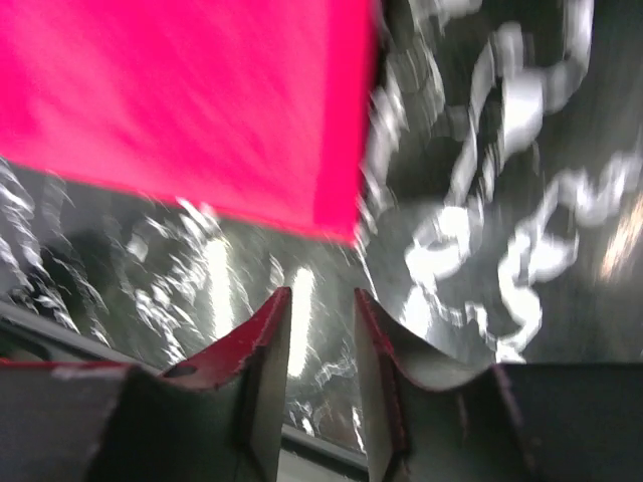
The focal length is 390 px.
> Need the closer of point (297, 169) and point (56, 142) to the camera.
point (297, 169)
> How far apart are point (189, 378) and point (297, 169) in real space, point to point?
12.2 centimetres
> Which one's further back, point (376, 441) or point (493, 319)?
point (493, 319)
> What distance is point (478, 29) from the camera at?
12.7 centimetres
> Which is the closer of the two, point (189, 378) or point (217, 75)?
point (189, 378)
